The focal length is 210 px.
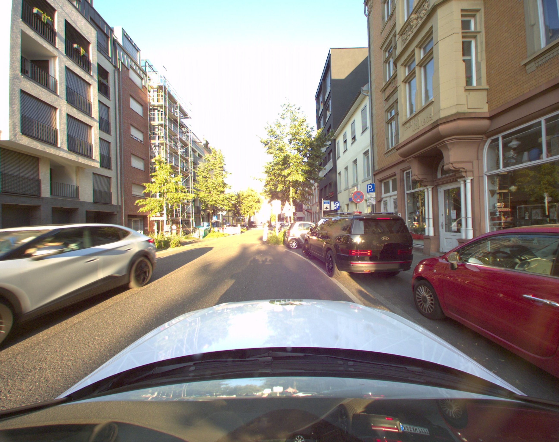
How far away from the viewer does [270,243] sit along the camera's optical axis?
49.0ft

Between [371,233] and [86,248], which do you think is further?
[371,233]

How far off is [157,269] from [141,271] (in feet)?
1.85

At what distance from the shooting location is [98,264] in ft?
13.1

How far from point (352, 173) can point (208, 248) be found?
42.0 feet

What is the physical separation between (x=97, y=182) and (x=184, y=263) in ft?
46.1

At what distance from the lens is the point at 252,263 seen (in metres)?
7.57

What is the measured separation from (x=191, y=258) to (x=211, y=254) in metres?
1.11

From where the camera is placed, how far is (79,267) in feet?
11.8

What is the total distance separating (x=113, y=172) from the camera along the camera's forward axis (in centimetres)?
1759

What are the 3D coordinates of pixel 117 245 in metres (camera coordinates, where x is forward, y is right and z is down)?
(4.53, -3.60, 0.54)

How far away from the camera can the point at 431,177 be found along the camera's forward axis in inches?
329

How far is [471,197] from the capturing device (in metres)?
6.73

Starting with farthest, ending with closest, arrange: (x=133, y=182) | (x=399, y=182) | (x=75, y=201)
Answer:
(x=133, y=182) → (x=75, y=201) → (x=399, y=182)

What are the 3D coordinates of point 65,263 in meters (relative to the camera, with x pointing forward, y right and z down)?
(3.38, -3.53, 0.70)

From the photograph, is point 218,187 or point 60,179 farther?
point 218,187

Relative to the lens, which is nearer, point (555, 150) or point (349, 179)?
point (555, 150)

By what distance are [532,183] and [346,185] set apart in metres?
11.7

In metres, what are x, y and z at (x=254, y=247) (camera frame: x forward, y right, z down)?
(12.61, -1.72, 1.66)

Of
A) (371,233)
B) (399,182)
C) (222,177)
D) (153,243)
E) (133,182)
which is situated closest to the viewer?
(371,233)

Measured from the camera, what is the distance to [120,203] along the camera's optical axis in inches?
717

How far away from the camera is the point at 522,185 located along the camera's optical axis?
9.89 meters

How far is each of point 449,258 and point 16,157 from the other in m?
18.8
